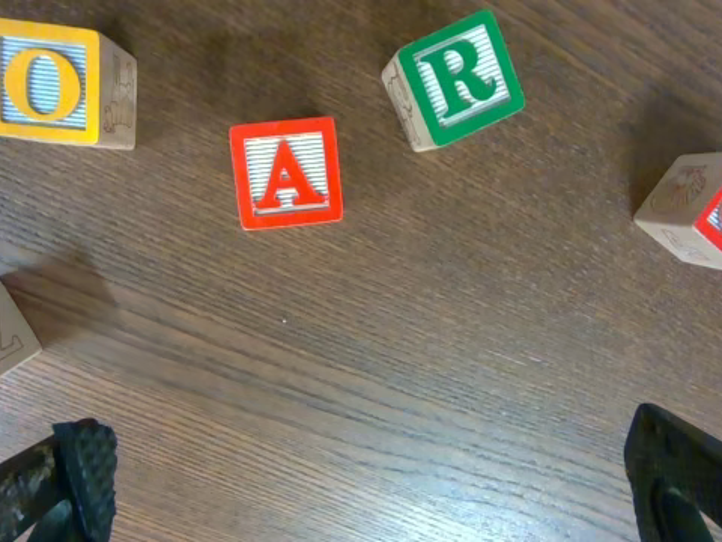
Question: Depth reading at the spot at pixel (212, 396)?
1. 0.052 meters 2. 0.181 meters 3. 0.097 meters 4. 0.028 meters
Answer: 2

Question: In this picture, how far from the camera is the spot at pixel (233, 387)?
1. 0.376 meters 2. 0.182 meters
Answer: 2

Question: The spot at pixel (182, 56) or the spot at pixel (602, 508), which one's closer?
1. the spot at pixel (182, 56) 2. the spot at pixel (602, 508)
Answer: 1

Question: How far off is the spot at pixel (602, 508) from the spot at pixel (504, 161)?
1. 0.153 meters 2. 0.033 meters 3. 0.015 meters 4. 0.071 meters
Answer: 1

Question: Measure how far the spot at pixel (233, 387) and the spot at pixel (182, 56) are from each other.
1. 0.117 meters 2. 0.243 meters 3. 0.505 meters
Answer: 1

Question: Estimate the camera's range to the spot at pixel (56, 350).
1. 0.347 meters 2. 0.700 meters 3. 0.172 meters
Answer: 3

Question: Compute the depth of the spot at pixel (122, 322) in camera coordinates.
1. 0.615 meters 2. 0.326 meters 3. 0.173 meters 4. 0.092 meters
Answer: 3

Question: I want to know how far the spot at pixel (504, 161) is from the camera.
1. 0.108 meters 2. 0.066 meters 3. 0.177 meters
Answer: 3

